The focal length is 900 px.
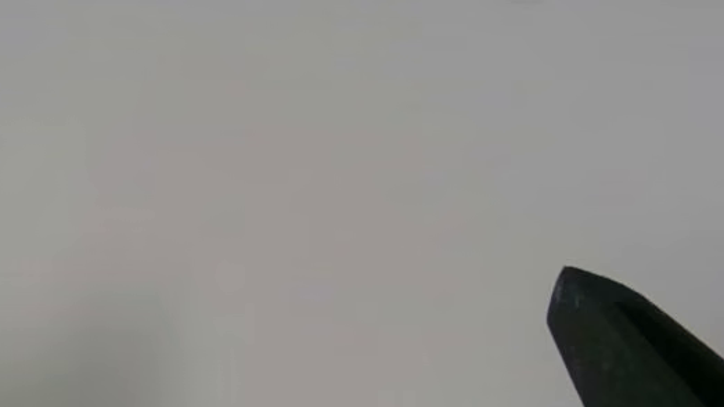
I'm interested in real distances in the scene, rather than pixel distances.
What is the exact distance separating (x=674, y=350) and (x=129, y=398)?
7.39 inches

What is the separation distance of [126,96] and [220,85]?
0.033m

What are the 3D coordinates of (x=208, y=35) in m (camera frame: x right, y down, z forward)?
(-0.056, -0.060, 0.326)

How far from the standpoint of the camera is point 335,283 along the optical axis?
290 millimetres

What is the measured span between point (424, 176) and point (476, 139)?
0.024m

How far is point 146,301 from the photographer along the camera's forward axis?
27.6 cm

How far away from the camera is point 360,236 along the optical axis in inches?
11.77

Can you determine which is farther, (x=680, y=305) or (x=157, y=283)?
(x=680, y=305)

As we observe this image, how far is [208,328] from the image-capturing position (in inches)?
10.84

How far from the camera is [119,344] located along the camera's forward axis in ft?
0.879

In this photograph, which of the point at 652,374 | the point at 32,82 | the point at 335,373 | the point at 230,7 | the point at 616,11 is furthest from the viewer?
the point at 616,11

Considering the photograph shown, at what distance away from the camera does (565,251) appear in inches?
12.16

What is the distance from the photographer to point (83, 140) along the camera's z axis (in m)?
0.299

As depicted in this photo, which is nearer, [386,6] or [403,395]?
[403,395]

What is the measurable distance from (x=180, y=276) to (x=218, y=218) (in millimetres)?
24

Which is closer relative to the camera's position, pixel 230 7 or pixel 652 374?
pixel 652 374

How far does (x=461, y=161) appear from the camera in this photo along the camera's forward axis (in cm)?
31.8

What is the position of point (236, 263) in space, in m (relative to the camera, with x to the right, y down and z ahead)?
(-0.041, 0.019, 0.287)

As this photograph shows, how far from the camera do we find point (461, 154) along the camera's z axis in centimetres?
31.9

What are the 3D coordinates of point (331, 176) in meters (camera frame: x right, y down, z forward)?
(-0.012, -0.009, 0.308)

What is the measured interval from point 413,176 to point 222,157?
0.064 m

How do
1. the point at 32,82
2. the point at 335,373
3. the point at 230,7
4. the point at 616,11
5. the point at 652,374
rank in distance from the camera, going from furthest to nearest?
the point at 616,11 → the point at 230,7 → the point at 32,82 → the point at 335,373 → the point at 652,374

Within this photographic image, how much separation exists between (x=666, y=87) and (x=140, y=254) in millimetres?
190
